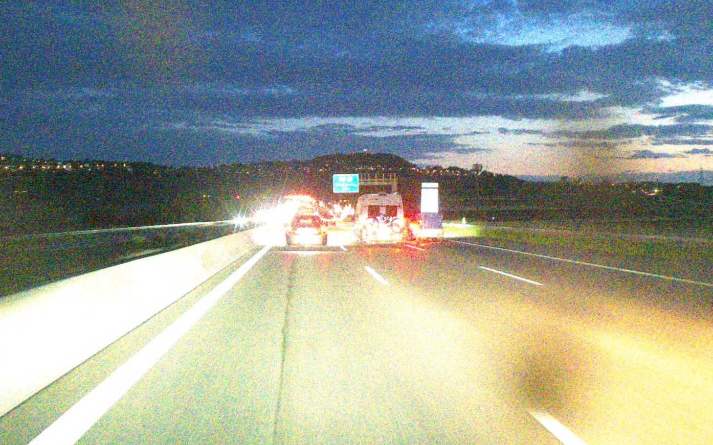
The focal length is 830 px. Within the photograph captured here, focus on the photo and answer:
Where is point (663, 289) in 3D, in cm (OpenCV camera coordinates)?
(632, 131, 1727)

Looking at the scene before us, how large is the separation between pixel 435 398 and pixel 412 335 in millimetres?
3582

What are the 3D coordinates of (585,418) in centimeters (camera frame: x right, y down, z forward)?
(175, 143, 640)

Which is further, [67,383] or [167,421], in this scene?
[67,383]

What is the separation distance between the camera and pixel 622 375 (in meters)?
8.12

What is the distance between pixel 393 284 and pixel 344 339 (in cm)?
773

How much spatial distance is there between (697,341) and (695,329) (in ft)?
3.89

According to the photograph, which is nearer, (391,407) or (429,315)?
(391,407)

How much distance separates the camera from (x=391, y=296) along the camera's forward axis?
15.6 meters

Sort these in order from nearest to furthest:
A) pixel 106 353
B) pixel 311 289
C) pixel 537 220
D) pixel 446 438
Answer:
pixel 446 438 → pixel 106 353 → pixel 311 289 → pixel 537 220

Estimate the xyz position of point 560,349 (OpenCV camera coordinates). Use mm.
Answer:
(2347, 1401, 9637)

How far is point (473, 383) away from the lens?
25.0 feet

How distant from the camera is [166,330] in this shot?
10699mm

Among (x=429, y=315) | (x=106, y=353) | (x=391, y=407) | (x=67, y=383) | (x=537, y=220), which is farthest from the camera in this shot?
(x=537, y=220)

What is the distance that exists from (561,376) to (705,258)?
22.5 m

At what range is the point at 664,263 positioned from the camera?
2641 centimetres

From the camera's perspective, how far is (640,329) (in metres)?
11.2

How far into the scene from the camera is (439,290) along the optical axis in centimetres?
1660

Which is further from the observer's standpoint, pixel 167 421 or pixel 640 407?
pixel 640 407

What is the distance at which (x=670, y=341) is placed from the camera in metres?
10.2

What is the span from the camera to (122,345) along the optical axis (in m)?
9.44

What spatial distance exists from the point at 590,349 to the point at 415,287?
7.86m

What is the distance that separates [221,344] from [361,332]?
6.48 ft
